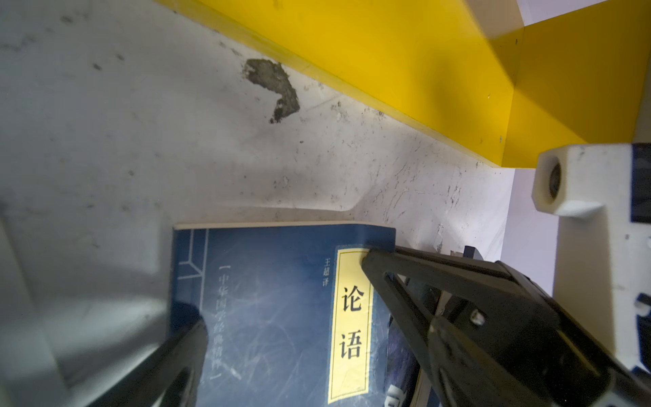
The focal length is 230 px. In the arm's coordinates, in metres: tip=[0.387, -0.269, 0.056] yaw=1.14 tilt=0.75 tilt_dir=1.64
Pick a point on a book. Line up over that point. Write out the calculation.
Book: pixel (274, 283)
Spot straight below the gripper: (277, 298)
Gap right in the image ≈ 0.000 m
Gap up in the image ≈ 0.008 m
Image right, in the arm's axes = (cos(yaw), sin(yaw)) = (cos(1.14), sin(1.14)) = (0.418, 0.909)
Image up, in the arm's axes = (-sin(yaw), cos(yaw)) = (-0.909, 0.418)
Move = gap right × image right + gap up × image up = 0.000 × (0.418, 0.909) + 0.008 × (-0.909, 0.418) = (-0.007, 0.003) m
Goal = tip + move = (0.387, -0.269) + (-0.007, 0.003) = (0.380, -0.266) m
Length of the move = √((-0.007)² + 0.003²) = 0.008 m
Lined up already (within 0.02 m)? 0.008 < 0.02, so yes
